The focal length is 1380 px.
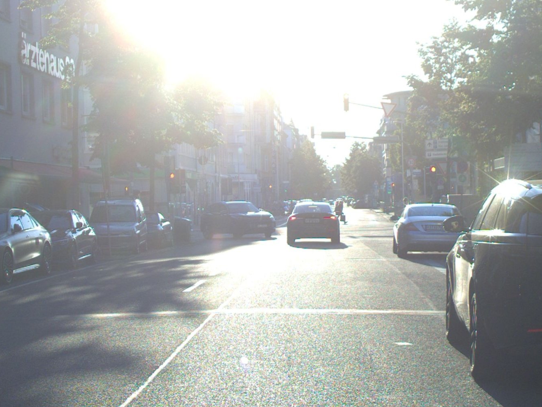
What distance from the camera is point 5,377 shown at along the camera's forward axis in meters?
12.0

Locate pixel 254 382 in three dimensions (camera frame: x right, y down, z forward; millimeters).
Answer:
(-140, 1477, 11519)

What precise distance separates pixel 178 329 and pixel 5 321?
130 inches

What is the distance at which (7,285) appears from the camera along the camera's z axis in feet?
86.1

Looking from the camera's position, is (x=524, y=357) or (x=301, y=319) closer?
(x=524, y=357)

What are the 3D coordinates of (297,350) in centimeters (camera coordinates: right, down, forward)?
(26, 143, 1355)

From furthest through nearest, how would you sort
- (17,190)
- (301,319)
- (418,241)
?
1. (17,190)
2. (418,241)
3. (301,319)

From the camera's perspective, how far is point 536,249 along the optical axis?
10696 millimetres

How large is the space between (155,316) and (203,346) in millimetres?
4109

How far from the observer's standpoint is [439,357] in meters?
13.2

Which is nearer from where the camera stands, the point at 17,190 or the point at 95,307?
the point at 95,307

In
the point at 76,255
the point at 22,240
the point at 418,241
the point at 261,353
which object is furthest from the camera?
the point at 418,241

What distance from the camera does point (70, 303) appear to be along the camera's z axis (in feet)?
68.3

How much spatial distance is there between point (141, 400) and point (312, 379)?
1.75 metres

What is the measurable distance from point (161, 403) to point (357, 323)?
21.2ft

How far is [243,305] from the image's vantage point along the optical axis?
62.5 feet

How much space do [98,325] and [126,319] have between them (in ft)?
1.85

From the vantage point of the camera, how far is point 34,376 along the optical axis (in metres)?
12.0

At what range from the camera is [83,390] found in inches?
431

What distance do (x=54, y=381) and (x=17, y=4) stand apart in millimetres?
36352

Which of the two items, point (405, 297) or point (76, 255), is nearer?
point (405, 297)

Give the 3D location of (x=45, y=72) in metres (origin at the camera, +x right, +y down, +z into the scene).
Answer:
(-8.10, -4.66, 49.50)

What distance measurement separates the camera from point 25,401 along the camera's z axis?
10.5 metres
